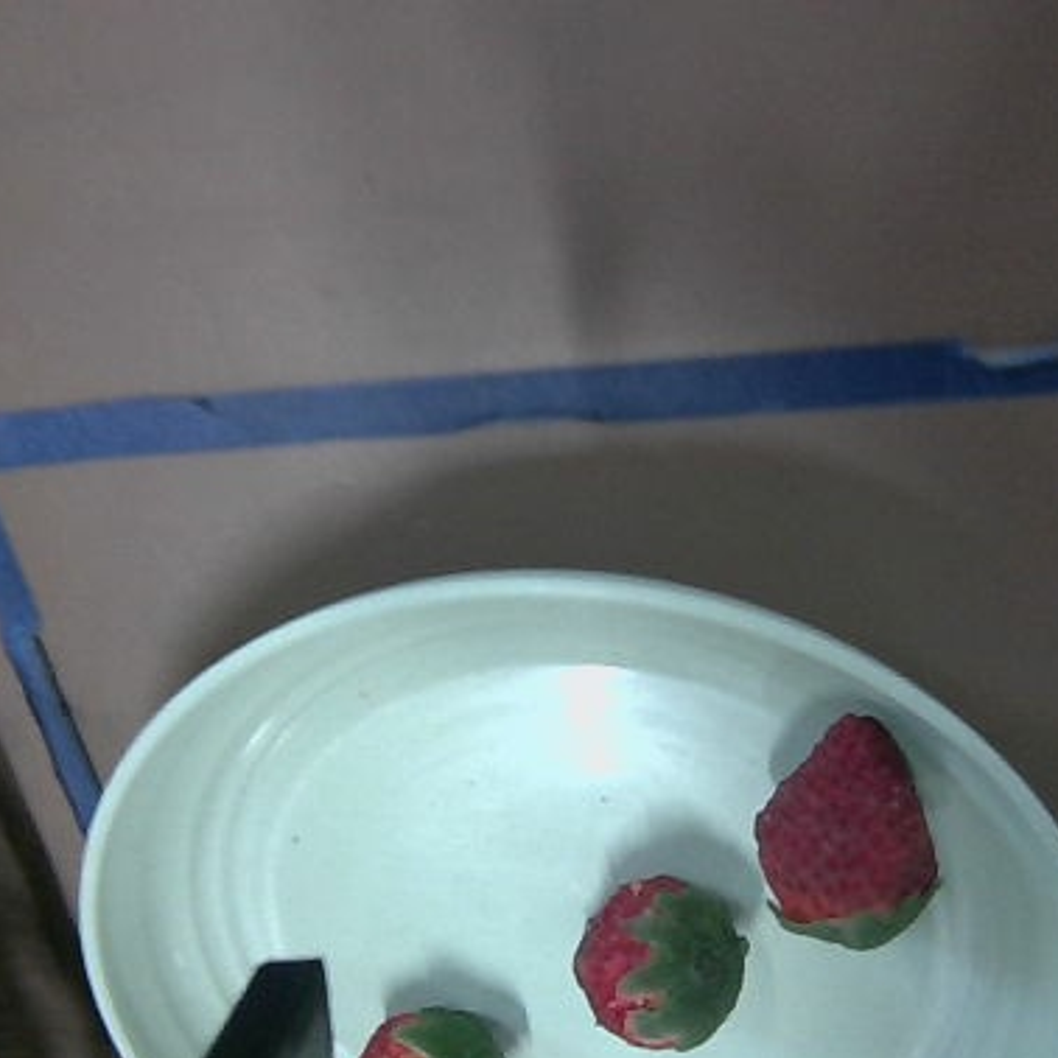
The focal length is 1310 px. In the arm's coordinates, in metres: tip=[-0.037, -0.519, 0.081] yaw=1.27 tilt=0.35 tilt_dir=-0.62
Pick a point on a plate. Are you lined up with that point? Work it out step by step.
Plate: pixel (415, 782)
Where the gripper would land: (749, 681)
Offset right in the image ≈ -0.063 m
Offset up in the image ≈ -0.030 m
Image right, in the arm's axes = (cos(yaw), sin(yaw)) = (cos(1.27), sin(1.27)) = (0.296, 0.955)
Image up, in the arm's axes = (-sin(yaw), cos(yaw)) = (-0.955, 0.296)
Move = offset right × image right + offset up × image up = -0.063 × (0.296, 0.955) + (-0.030) × (-0.955, 0.296) = (0.010, -0.069) m
Goal = tip + move = (-0.037, -0.519) + (0.010, -0.069) = (-0.027, -0.588) m
Distance to move = √(0.010² + (-0.069)²) = 0.070 m
Lined up (within 0.02 m)? 0.070 ≥ 0.02, so no
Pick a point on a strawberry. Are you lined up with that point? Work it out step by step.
Strawberry: pixel (843, 841)
Where the gripper would land: (749, 681)
Offset right in the image ≈ 0.017 m
Offset up in the image ≈ -0.017 m
Image right, in the arm's axes = (cos(yaw), sin(yaw)) = (cos(1.27), sin(1.27)) = (0.296, 0.955)
Image up, in the arm's axes = (-sin(yaw), cos(yaw)) = (-0.955, 0.296)
Move = offset right × image right + offset up × image up = 0.017 × (0.296, 0.955) + (-0.017) × (-0.955, 0.296) = (0.021, 0.011) m
Goal = tip + move = (-0.037, -0.519) + (0.021, 0.011) = (-0.016, -0.508) m
Distance to move = √(0.021² + 0.011²) = 0.024 m
Lined up (within 0.02 m)? 0.024 ≥ 0.02, so no
